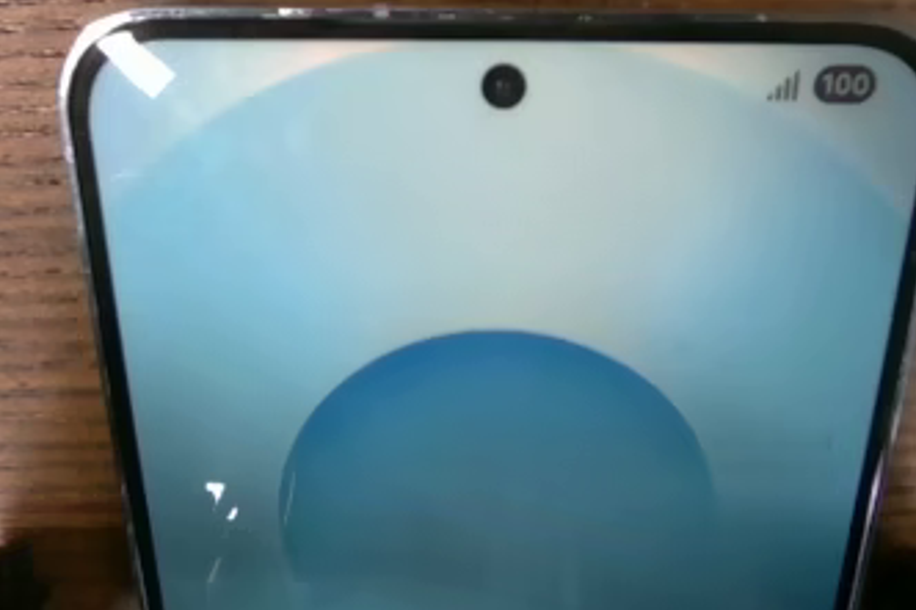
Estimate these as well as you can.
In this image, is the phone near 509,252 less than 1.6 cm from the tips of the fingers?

no

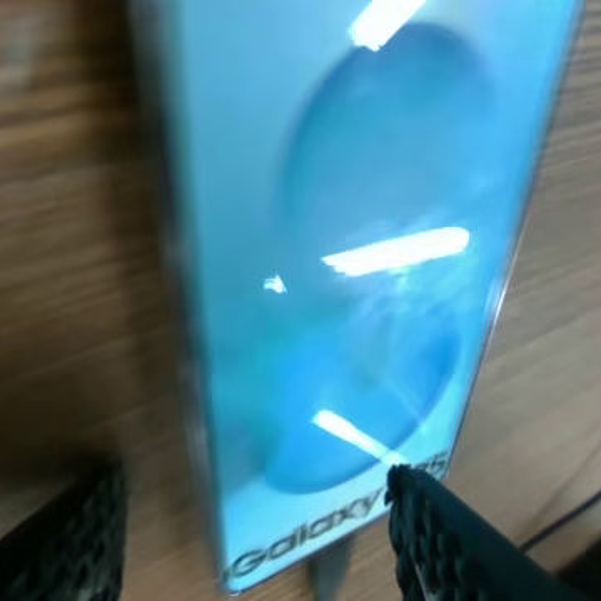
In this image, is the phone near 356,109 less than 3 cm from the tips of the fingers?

no

